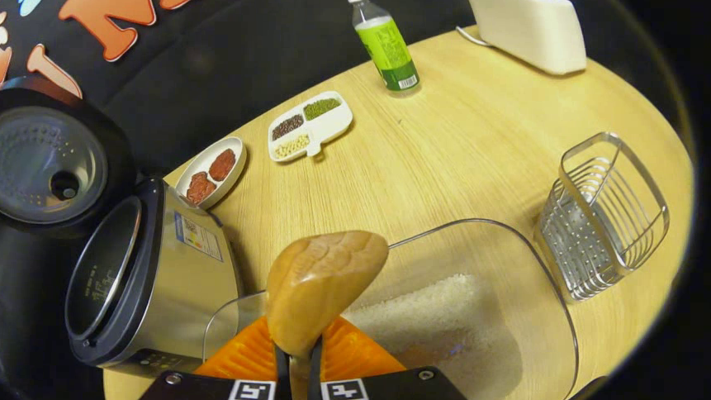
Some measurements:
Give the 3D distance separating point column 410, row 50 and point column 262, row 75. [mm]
They're about 344 millimeters apart.
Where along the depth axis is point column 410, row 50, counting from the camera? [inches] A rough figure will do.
Its depth is about 19 inches.
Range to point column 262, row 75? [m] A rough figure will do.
It's roughly 0.51 meters from the lens.
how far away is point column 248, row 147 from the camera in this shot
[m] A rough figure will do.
Roughly 0.49 meters.
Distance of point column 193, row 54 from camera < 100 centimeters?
yes
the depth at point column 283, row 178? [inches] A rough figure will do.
I'd estimate 15 inches.
